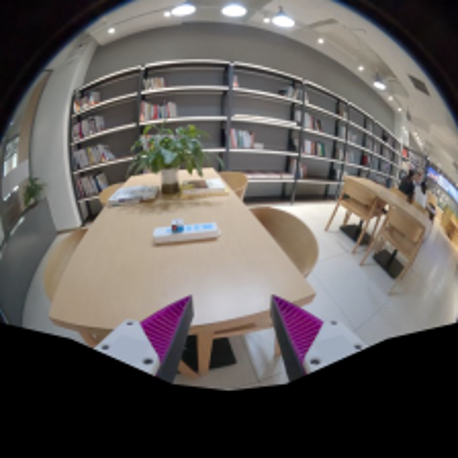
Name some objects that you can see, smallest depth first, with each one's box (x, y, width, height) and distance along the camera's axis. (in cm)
1. white power strip: [153, 223, 68, 20]; 52.9 cm
2. wooden chair: [251, 207, 68, 69]; 73.8 cm
3. book: [106, 186, 51, 21]; 75.7 cm
4. book: [180, 178, 47, 18]; 84.1 cm
5. wooden chair: [98, 182, 25, 25]; 100.2 cm
6. wooden chair: [219, 172, 28, 28]; 132.2 cm
7. wooden chair: [325, 180, 59, 74]; 157.2 cm
8. metal bookshelf: [70, 59, 331, 158]; 238.6 cm

